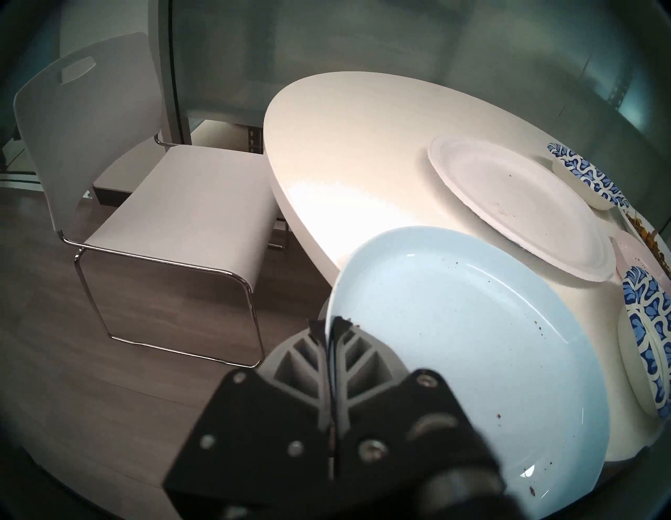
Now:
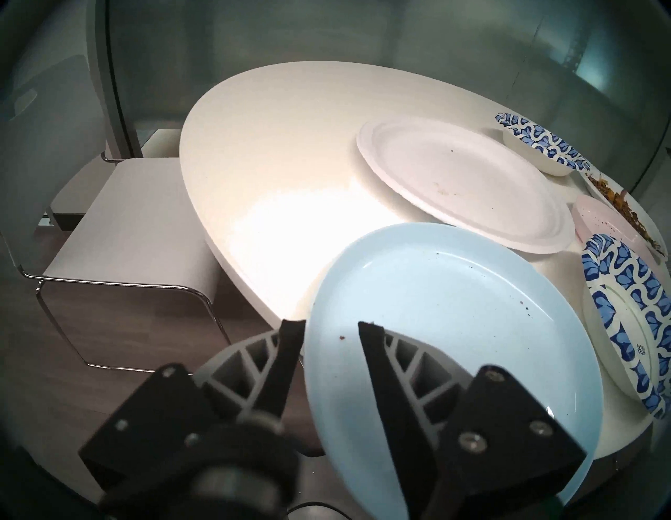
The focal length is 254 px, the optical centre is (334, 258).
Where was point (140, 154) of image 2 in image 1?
[189, 141]
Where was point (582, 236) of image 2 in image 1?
[620, 270]
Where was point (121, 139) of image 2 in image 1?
[174, 125]
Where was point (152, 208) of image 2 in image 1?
[202, 194]
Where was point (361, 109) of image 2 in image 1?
[422, 124]
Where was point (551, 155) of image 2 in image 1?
[596, 190]
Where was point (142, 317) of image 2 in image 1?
[172, 298]
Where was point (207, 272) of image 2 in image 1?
[251, 261]
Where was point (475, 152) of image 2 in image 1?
[529, 178]
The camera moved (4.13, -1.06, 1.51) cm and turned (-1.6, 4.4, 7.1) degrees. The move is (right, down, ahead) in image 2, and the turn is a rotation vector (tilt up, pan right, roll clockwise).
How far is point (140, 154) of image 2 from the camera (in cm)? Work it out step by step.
Same point in image 1: (189, 141)
Lens distortion: too large to triangulate
Depth by eye ≈ 87.5 cm
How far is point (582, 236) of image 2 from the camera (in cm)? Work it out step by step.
Same point in image 1: (620, 270)
Lens distortion: too large to triangulate
Depth by eye ≈ 24.6 cm
